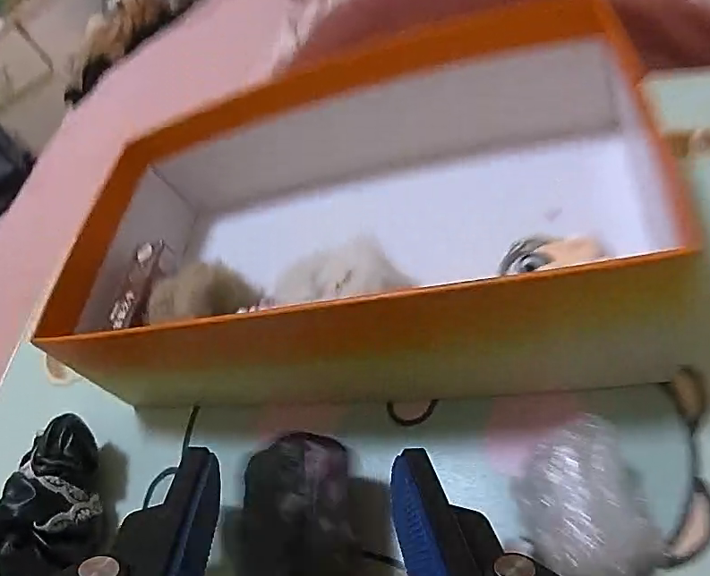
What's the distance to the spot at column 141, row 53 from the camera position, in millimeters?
1143 millimeters.

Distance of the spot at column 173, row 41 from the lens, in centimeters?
106.5 centimeters.

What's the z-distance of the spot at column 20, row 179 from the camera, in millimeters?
1426 millimeters.

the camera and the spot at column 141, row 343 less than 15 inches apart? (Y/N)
Y.

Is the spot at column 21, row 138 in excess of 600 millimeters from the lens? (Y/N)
Y.

